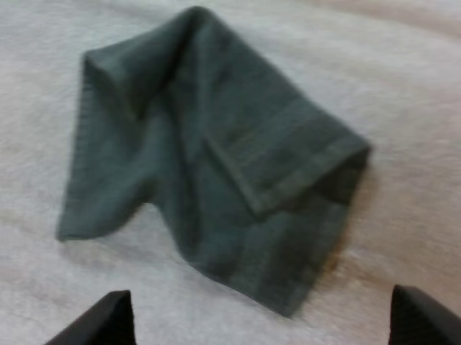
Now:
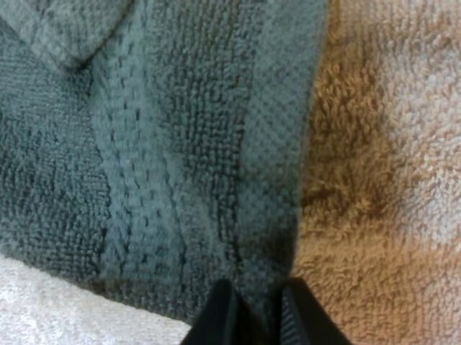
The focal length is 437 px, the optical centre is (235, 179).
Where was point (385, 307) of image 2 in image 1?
out of view
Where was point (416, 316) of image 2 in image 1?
out of view
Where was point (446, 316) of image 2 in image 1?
out of view
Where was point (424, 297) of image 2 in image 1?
out of view
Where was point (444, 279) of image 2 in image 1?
out of view
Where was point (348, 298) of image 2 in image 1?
out of view
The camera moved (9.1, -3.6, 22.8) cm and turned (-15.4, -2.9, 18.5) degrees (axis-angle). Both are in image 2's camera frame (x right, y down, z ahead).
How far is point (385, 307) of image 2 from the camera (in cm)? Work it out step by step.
Match in image 1: out of view, so can't triangulate
Depth by eye ≈ 14.1 cm
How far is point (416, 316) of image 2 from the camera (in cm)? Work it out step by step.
Match in image 1: out of view, so can't triangulate
Depth by eye ≈ 14.0 cm
